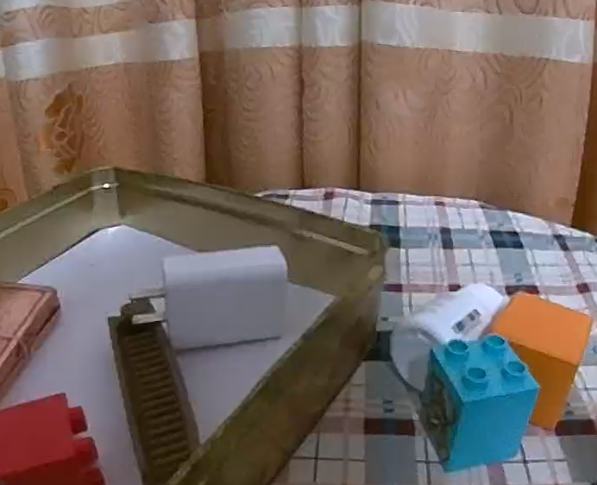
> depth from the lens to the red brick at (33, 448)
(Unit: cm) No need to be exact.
14 centimeters
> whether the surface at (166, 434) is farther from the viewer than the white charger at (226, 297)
no
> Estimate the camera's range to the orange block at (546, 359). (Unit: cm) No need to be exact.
18 centimeters
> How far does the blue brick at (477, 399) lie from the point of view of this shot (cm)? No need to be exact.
16 centimeters
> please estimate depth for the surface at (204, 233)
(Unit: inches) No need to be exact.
12 inches
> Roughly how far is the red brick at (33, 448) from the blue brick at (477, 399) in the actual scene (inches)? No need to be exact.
6 inches
